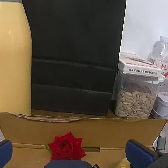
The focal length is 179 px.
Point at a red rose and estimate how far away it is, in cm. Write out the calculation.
Position in the image: (67, 145)
Edge pixels: (49, 149), (81, 144)
Span in pixels = √((81 - 49)² + (149 - 144)²) = 32 px
Actual span ≈ 5.3 cm
Distance = focal length × actual span / span in pixels = 179 × 5.3 / 32 = 29.6 cm
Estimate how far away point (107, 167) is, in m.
0.285
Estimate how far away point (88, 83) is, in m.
0.425
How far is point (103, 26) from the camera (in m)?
0.371
